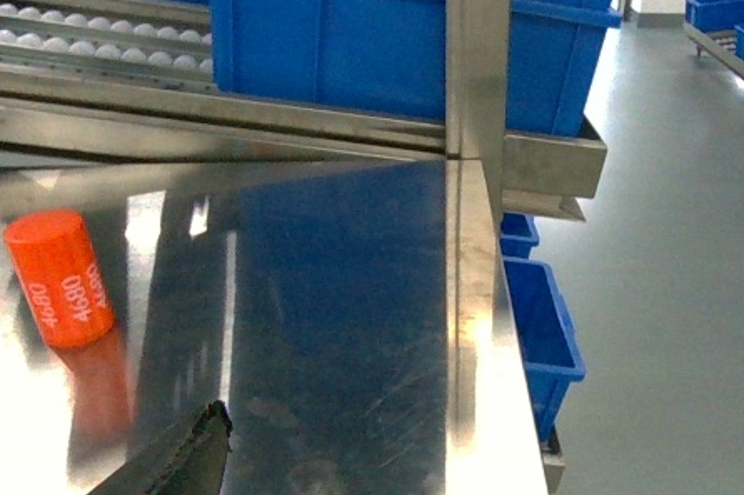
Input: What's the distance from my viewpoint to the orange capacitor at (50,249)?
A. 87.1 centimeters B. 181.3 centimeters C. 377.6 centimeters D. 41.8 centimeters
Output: D
